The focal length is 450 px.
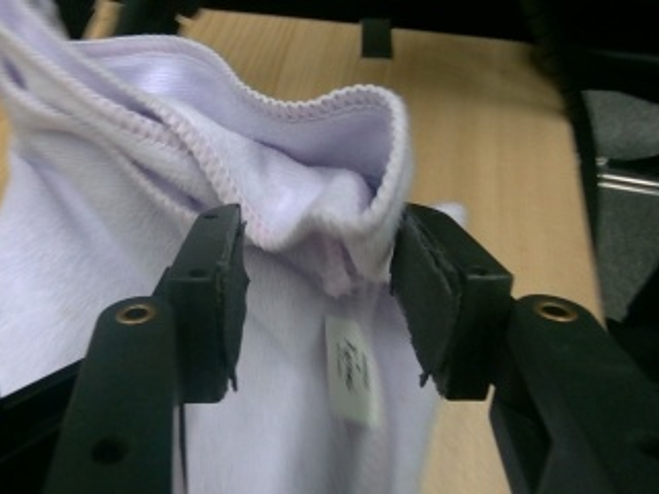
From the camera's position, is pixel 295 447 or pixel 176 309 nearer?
pixel 176 309

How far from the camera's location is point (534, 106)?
28.5 cm

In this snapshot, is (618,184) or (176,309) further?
(618,184)

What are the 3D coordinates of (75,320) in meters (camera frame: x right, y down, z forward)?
(-0.102, 0.029, 0.170)

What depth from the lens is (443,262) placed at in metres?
0.084

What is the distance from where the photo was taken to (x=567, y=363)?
6.5 cm

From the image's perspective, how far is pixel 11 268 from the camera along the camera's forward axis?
180 millimetres

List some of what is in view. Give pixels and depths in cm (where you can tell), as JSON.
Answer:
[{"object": "small white label", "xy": [351, 369], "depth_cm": 16.8}, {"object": "garment", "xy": [285, 173]}]

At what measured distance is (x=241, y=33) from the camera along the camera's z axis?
32.4 centimetres

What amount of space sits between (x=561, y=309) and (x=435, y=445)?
11.2 cm

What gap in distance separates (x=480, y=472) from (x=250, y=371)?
0.299 feet

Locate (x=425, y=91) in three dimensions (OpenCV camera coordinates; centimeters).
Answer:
(6.0, -9.9, 29.1)

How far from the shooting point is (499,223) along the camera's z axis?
234 millimetres

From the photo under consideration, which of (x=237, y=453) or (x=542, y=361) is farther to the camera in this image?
(x=237, y=453)

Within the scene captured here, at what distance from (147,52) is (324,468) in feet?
0.484

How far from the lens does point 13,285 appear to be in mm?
175

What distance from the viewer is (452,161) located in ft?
0.842

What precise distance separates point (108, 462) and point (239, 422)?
0.119 m
